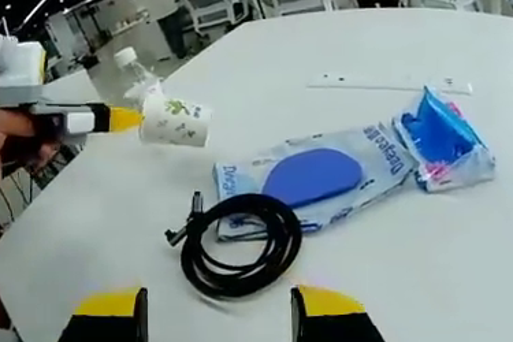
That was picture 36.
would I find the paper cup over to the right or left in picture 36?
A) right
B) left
B
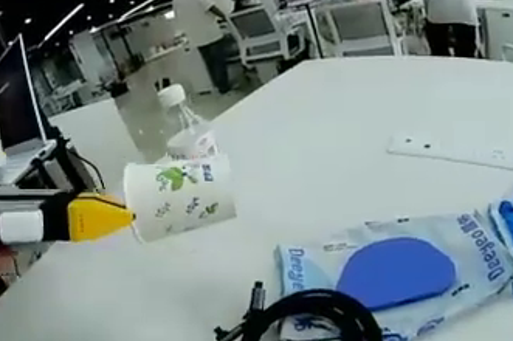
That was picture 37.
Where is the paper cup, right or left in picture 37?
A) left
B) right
A
